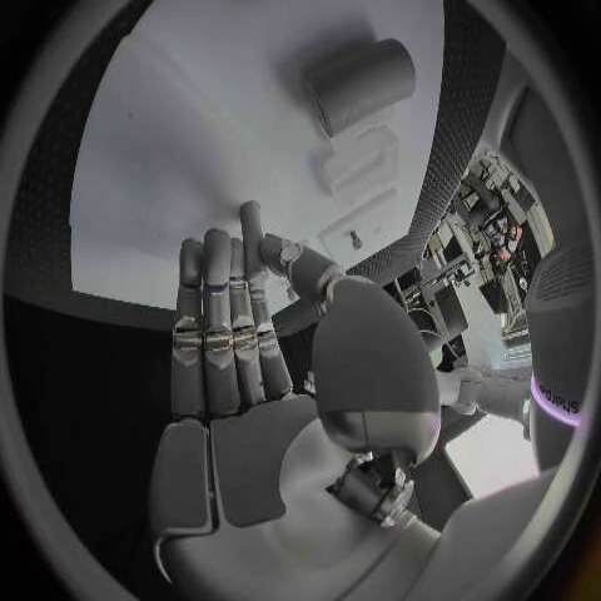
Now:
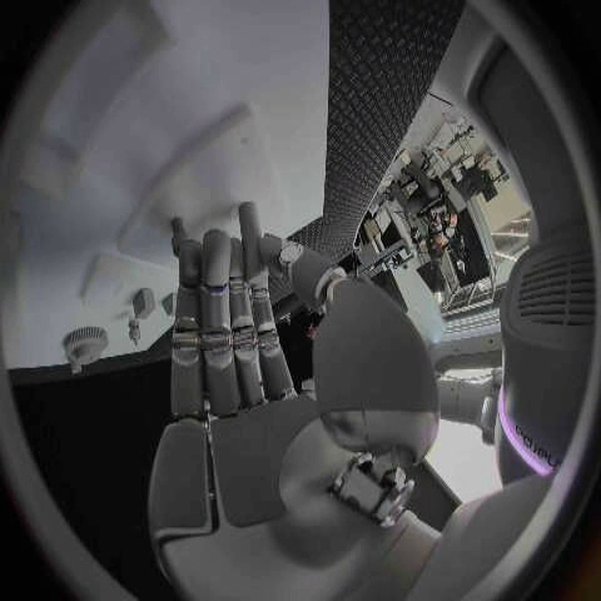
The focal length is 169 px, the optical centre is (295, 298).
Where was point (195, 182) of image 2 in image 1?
[368, 216]
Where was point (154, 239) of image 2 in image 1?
[336, 239]
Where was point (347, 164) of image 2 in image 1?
[424, 205]
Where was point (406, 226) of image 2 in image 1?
[468, 240]
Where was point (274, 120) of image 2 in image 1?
[401, 193]
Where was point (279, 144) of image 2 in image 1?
[399, 202]
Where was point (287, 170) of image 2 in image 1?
[398, 212]
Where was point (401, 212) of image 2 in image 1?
[462, 225]
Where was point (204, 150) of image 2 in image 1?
[376, 205]
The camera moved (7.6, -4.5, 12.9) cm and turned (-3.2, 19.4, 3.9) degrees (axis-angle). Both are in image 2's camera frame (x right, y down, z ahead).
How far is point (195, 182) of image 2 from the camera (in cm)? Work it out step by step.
In image 1: (368, 216)
Lens distortion: too large to triangulate
Depth by eye ≈ 8.0 cm
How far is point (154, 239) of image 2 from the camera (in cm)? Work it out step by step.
In image 1: (336, 239)
Lens distortion: too large to triangulate
Depth by eye ≈ 9.2 cm
